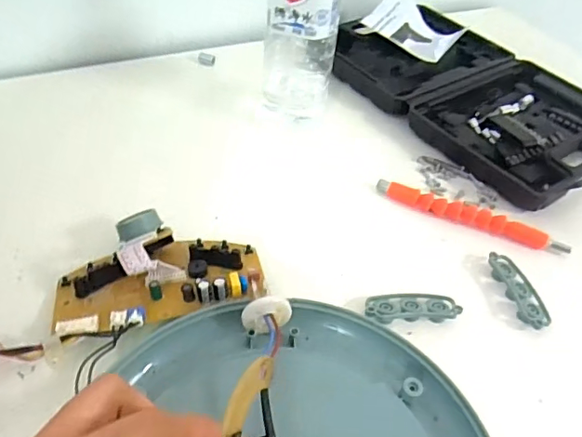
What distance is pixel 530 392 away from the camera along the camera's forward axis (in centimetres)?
35.6

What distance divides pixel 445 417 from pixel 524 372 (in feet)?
0.269

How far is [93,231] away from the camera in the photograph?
16.54 inches

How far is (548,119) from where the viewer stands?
565 mm

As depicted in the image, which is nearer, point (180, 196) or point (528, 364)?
point (528, 364)

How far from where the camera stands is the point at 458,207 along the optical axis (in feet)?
1.512

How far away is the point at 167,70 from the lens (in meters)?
0.595

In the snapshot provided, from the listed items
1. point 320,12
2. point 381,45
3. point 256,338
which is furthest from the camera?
point 381,45

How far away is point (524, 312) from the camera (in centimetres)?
39.0

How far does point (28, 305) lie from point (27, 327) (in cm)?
1.8

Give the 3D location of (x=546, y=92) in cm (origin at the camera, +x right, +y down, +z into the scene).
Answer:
(28.6, -14.1, 59.3)

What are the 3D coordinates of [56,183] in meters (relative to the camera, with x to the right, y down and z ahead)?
(-0.201, -0.030, 0.452)

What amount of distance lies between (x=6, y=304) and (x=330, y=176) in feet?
0.932

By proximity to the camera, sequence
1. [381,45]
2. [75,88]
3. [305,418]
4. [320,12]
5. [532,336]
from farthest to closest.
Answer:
1. [381,45]
2. [75,88]
3. [320,12]
4. [532,336]
5. [305,418]

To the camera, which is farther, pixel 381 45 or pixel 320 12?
pixel 381 45

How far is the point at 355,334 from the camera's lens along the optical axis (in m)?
0.356

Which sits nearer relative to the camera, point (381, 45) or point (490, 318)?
point (490, 318)

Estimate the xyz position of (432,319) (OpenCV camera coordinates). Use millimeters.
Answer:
(105, 75, 391)

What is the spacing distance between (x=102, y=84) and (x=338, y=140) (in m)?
0.259

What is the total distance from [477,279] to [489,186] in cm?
11.4

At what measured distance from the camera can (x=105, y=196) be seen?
1.465 feet

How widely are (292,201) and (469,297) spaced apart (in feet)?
0.551

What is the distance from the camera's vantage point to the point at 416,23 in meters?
0.665
